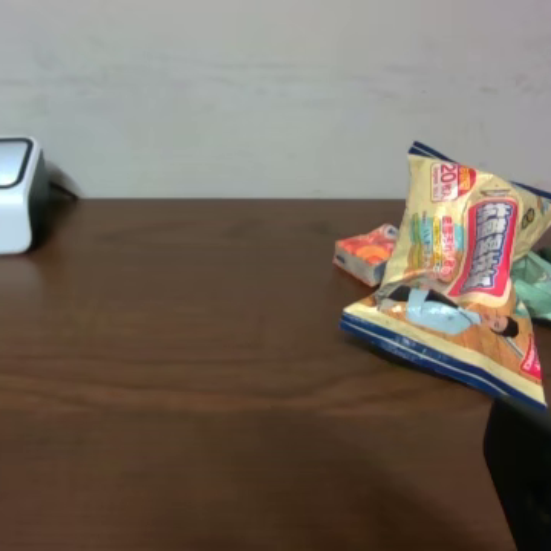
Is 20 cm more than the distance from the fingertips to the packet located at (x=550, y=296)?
no
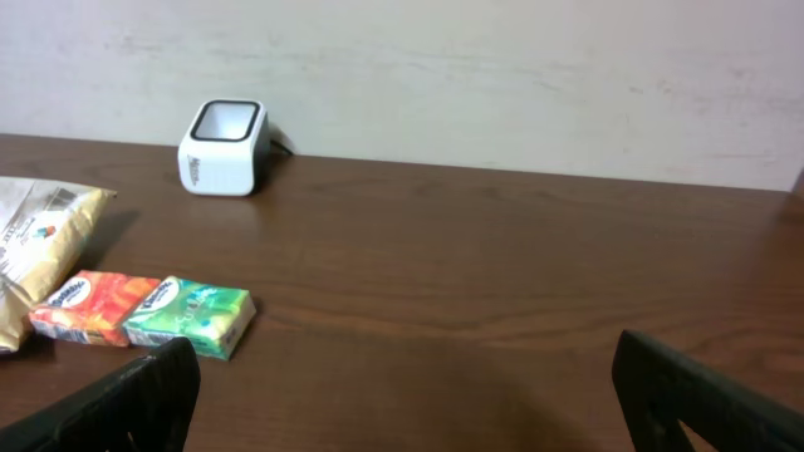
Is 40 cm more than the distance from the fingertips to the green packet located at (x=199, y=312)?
yes
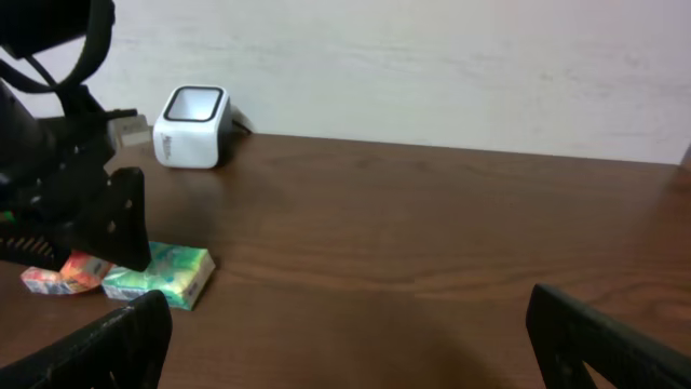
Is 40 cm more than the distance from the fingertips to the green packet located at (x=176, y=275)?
yes
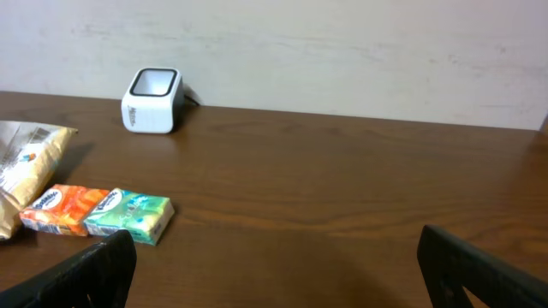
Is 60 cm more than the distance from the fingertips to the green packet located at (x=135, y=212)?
yes
